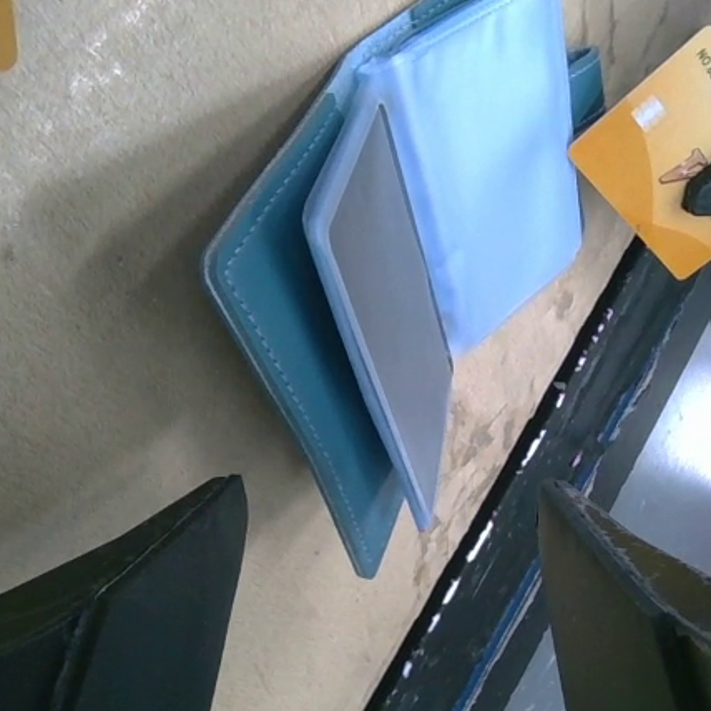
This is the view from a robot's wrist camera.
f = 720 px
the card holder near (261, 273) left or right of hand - left
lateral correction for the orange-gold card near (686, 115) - right
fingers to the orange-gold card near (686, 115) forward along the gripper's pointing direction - 12.9 cm
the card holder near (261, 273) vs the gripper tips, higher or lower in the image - higher
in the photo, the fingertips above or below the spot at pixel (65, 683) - above
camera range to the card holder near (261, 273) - 12.5 cm
